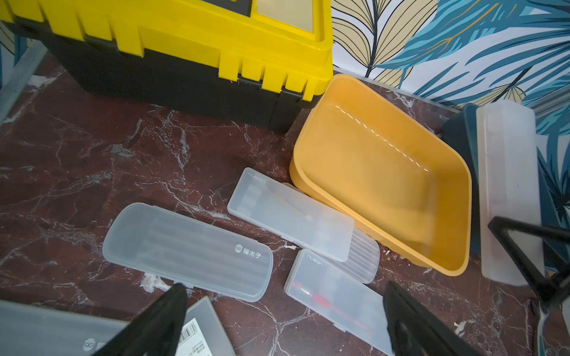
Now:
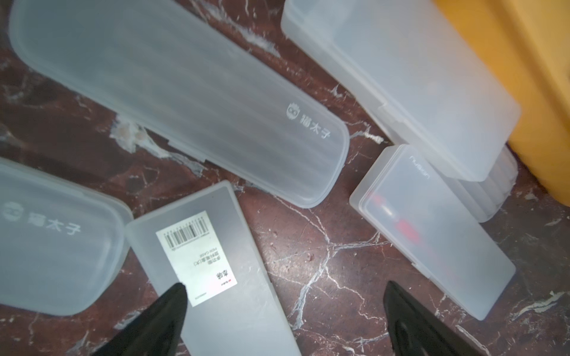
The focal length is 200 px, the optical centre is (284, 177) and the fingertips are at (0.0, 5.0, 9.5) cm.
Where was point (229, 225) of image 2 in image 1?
[209, 324]
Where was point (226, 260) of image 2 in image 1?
[208, 348]
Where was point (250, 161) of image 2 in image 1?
[218, 280]
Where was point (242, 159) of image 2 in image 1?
[214, 281]
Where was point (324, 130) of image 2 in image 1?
[257, 253]
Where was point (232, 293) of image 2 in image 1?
out of view
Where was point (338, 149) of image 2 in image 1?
[268, 260]
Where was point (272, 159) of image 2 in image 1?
[231, 276]
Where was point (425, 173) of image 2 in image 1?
[319, 262]
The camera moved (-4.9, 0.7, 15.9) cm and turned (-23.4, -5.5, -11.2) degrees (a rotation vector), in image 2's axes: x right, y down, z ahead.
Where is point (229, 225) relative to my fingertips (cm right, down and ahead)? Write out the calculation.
In image 1: (209, 324)
Lens distortion: small, but non-square pixels can throw off triangulation
Depth by eye ≈ 14.4 cm
Right of the camera ≈ -4.0 cm
Down from the camera ≈ 3.2 cm
Offset = (right, down, depth) - fingertips = (-4.0, 3.2, 14.4) - (0.0, 5.0, 9.5) = (-4.0, -1.8, 4.9) cm
Is that point where the fingertips would close? no
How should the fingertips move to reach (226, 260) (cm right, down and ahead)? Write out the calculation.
In image 1: (208, 348)
Lens distortion: small, but non-square pixels can throw off triangulation
Depth by eye ≈ 14.6 cm
Right of the camera ≈ -4.2 cm
Down from the camera ≈ 5.7 cm
Offset = (right, down, depth) - fingertips = (-4.2, 5.7, 14.6) - (0.0, 5.0, 9.5) = (-4.2, 0.7, 5.1) cm
Is that point where the fingertips would close? no
